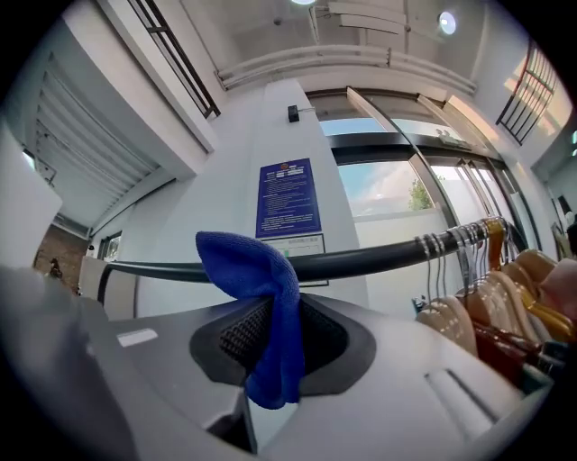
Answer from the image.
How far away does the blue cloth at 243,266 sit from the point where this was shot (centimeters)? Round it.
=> 11 centimeters
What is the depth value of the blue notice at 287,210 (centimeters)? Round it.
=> 63 centimeters
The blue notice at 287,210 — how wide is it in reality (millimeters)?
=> 285 millimeters
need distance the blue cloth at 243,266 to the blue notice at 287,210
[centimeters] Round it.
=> 54 centimeters
